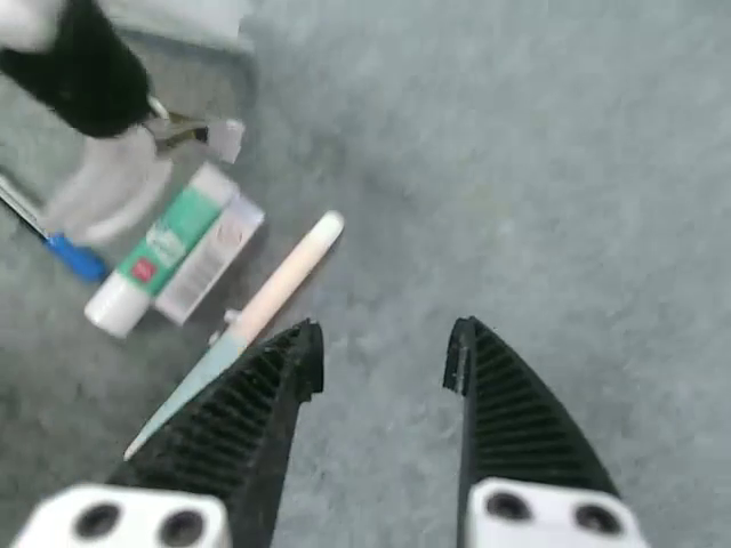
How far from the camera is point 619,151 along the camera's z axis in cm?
26.6

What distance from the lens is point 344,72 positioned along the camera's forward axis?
0.248m

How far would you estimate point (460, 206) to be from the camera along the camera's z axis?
252 millimetres

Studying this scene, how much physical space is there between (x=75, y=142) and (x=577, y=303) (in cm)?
24.5

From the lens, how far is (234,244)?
223mm

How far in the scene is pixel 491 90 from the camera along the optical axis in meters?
0.258

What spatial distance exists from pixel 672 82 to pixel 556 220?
0.330 feet

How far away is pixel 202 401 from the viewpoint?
0.327 ft

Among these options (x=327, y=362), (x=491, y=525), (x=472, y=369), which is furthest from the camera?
(x=327, y=362)

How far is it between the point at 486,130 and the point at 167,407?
0.196 metres

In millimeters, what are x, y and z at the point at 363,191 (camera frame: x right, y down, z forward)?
(2, -36, 246)

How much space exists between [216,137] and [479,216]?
5.01 inches

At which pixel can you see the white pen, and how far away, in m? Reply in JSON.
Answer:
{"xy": [282, 284], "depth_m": 0.233}

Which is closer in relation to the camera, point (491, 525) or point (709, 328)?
point (491, 525)

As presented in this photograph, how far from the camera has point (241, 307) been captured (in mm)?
235

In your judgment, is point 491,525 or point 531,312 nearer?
point 491,525

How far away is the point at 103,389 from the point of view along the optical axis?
0.740 ft

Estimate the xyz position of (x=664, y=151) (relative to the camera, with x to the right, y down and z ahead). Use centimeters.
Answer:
(15.8, -6.0, 27.0)
